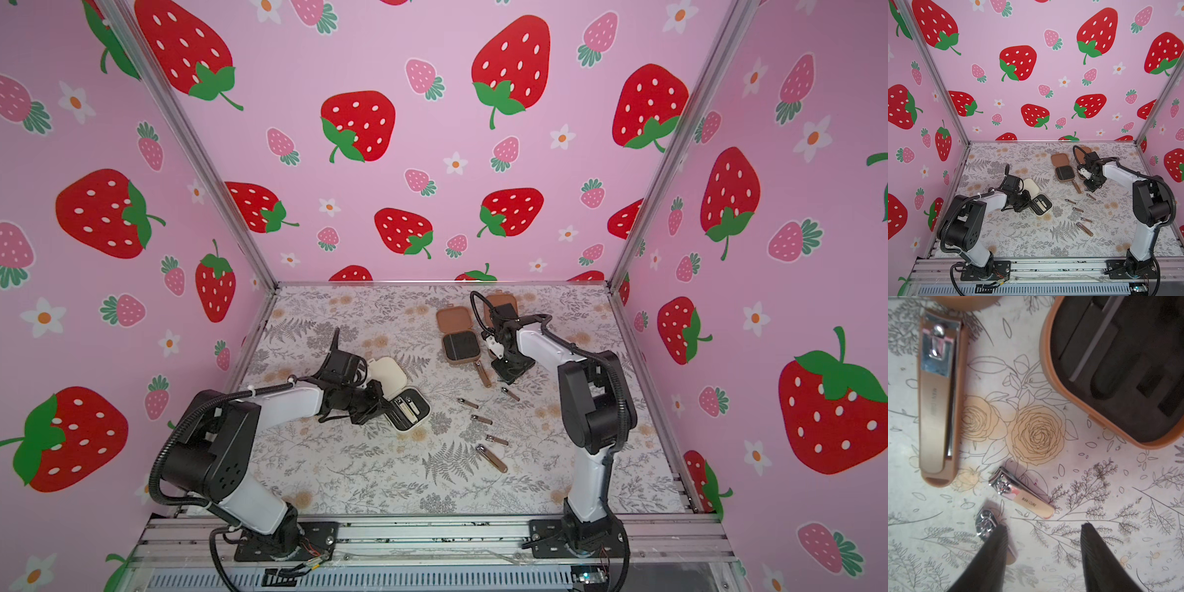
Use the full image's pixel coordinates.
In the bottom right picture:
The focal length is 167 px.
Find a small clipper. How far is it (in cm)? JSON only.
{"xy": [1021, 498], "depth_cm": 11.5}
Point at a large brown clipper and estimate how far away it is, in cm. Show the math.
Pixel: (938, 398)
Endpoints: (931, 485), (946, 314)
Apparent size = sqrt((946 - 931)^2 + (485 - 314)^2) = 172 px
Physical size: about 8.8 cm
Depth = focal length * physical size / apparent size = 167 * 8.8 / 172 = 8.5 cm
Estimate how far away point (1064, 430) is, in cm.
11.4
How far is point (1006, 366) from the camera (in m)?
0.096
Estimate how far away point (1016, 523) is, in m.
0.133
